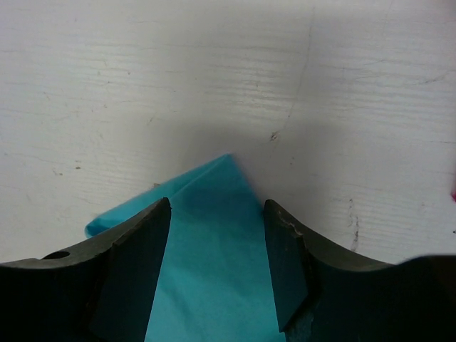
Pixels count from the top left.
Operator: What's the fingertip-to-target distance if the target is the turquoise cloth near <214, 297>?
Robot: around 0.066 m
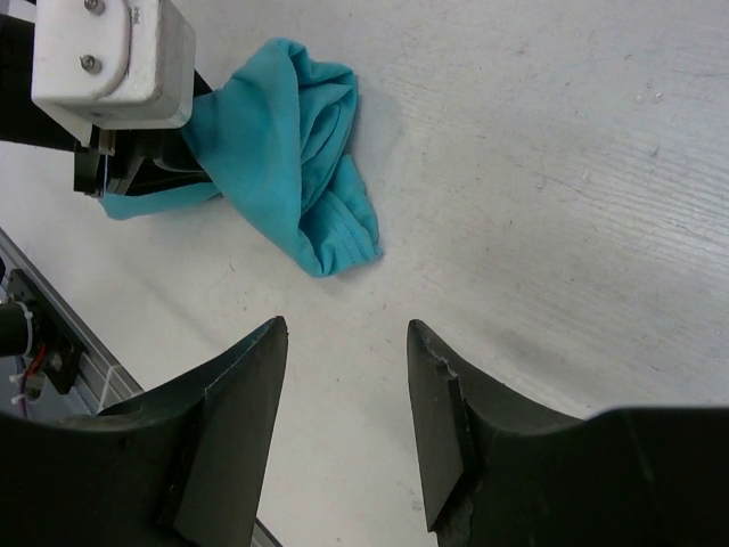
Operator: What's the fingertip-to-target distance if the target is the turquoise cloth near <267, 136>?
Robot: around 0.138 m
